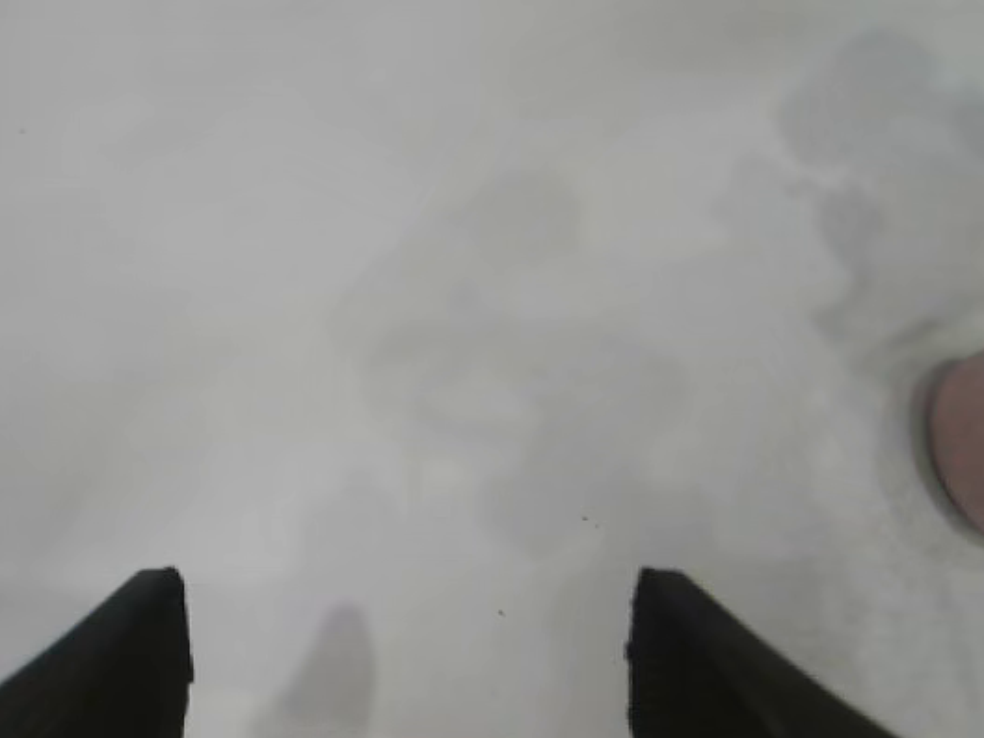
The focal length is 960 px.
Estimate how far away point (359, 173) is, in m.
0.292
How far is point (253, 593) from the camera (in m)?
0.242
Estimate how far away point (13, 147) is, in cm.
26.4
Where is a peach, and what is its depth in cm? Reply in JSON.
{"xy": [970, 441], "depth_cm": 29.6}
